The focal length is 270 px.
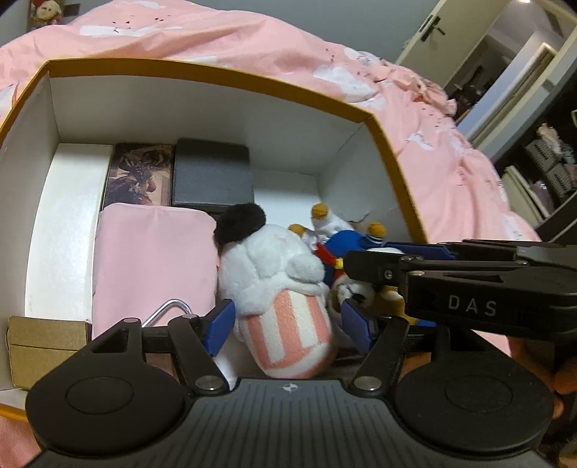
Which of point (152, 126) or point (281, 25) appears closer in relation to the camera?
point (152, 126)

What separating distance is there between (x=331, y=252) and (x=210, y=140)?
154mm

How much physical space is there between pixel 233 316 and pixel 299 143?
0.653 ft

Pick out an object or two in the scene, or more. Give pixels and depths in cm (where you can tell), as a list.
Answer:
- cardboard box (202, 72): 16.6 cm
- small brown carton (47, 345)
- pink pouch (155, 259): 14.7 cm

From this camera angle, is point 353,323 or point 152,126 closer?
point 353,323

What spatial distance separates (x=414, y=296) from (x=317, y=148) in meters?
0.214

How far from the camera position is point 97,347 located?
64 mm

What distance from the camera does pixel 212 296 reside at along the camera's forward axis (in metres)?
0.156

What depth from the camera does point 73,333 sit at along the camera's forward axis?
0.107 m

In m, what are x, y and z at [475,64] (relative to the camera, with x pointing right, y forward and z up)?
(3.248, 3.078, 3.056)

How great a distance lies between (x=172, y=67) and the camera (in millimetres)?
153

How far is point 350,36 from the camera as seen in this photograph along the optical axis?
1.461 meters

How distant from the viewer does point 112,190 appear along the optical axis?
179 millimetres

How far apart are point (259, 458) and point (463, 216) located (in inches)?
13.73

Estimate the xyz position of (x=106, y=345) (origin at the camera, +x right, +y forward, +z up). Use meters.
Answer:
(-0.061, 0.069, -0.035)

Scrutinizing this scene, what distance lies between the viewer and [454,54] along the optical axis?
149.6 centimetres

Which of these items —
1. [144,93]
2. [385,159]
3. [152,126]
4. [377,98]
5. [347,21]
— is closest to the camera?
[144,93]

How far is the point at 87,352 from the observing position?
5.8 cm
